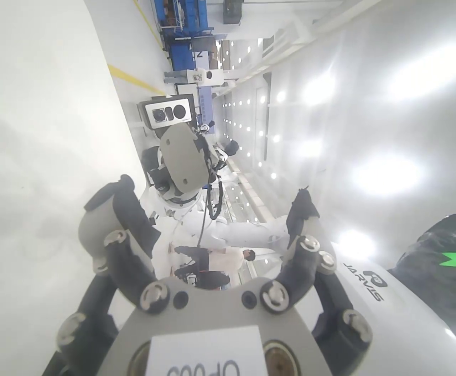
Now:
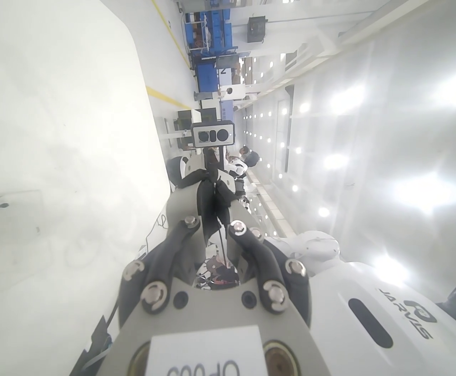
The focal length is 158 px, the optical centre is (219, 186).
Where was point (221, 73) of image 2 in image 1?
[197, 56]
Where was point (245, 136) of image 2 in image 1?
[225, 125]
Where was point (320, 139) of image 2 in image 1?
[296, 127]
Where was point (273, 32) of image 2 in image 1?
[249, 15]
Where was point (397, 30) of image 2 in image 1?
[364, 21]
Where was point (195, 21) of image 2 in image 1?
out of view
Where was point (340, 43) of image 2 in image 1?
[314, 31]
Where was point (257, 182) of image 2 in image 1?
[238, 171]
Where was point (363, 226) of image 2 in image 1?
[332, 207]
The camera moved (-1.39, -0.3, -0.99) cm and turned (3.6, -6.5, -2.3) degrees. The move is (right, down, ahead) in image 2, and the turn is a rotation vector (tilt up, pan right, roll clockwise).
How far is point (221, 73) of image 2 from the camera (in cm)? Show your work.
Match in image 1: (197, 56)
Lens distortion: small
Corrected for the turn = (197, 56) rotated by (-3.6, 6.5, 2.3) degrees = (220, 72)
Disparity in x = 220 - 221 = -1 px, too small to triangulate
Depth by eye ~ 603.4 cm
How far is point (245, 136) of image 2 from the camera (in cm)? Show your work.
Match in image 1: (225, 125)
Lens distortion: small
Corrected for the turn = (225, 125) rotated by (-3.6, 6.5, 2.3) degrees = (245, 136)
Disparity in x = 245 - 245 = 0 px, too small to triangulate
Depth by eye ~ 745.6 cm
